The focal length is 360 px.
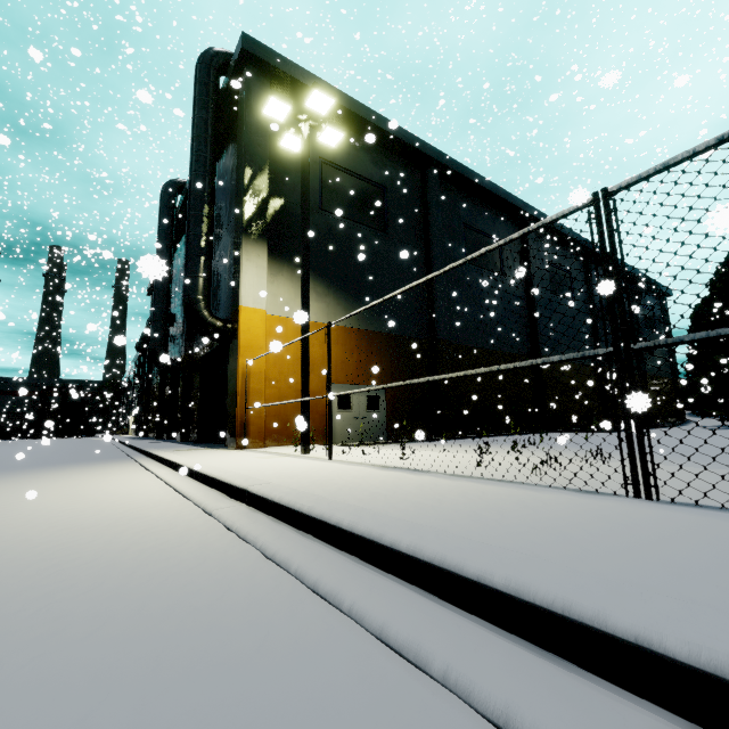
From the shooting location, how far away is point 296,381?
14.3 metres

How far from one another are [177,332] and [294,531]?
2685 centimetres

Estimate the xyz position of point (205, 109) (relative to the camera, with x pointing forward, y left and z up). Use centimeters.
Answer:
(1454, 634, 1015)

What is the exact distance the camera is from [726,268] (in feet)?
102

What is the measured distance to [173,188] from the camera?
23.2 m

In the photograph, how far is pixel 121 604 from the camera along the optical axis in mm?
2135

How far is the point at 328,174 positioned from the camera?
1686 cm

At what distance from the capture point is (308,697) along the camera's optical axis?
137 centimetres

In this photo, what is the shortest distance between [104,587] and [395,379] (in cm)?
1530

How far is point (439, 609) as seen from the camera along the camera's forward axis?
1802 millimetres

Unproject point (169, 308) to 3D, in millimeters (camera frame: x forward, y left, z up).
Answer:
(22125, 11858, 3422)

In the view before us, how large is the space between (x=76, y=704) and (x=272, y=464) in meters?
5.92

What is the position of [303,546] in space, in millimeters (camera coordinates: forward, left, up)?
(2816, 471, -1404)

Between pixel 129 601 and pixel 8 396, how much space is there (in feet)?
296

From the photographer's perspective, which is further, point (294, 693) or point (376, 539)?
point (376, 539)

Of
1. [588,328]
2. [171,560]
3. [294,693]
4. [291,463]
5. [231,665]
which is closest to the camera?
[294,693]

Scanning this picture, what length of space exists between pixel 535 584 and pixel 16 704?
2.07m

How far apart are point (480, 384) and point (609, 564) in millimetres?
19975

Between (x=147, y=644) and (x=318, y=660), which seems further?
(x=147, y=644)

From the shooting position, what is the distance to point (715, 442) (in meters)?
11.7

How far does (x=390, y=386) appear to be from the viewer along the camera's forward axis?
6270mm

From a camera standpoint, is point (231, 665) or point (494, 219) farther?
point (494, 219)

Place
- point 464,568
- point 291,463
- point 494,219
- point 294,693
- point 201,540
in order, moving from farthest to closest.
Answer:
point 494,219, point 291,463, point 201,540, point 464,568, point 294,693
